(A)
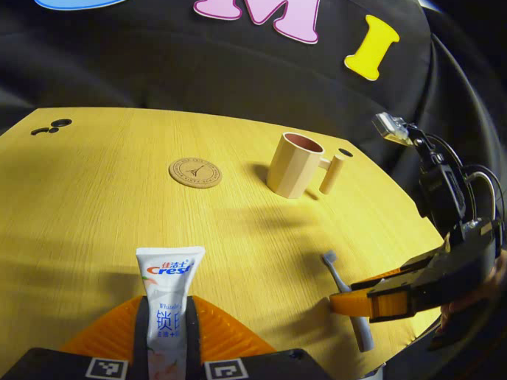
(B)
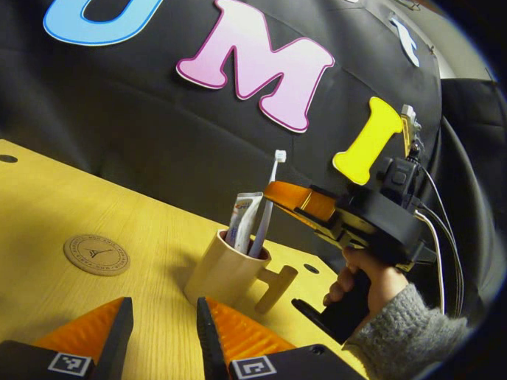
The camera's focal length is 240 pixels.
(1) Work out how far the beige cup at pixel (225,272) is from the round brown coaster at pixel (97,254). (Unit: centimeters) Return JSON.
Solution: {"result_cm": 17.0}
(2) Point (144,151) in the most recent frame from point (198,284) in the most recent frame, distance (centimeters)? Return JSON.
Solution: {"result_cm": 40.5}
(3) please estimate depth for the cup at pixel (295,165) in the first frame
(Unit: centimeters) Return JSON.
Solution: {"result_cm": 39.0}
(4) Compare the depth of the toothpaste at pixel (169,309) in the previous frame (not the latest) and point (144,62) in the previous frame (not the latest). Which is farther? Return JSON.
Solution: {"result": "point (144,62) in the previous frame (not the latest)"}
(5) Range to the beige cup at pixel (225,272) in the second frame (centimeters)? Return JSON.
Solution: {"result_cm": 25.9}
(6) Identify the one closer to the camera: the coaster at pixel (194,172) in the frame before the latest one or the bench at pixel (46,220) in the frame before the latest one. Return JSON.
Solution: {"result": "bench"}
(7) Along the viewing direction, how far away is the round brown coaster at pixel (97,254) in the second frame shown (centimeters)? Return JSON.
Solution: {"result_cm": 24.7}
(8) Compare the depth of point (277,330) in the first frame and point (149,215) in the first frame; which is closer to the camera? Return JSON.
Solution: {"result": "point (277,330) in the first frame"}
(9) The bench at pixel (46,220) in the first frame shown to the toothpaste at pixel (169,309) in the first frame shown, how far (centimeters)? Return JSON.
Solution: {"result_cm": 23.4}
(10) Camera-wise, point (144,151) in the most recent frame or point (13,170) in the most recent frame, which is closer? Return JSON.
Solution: {"result": "point (13,170) in the most recent frame"}
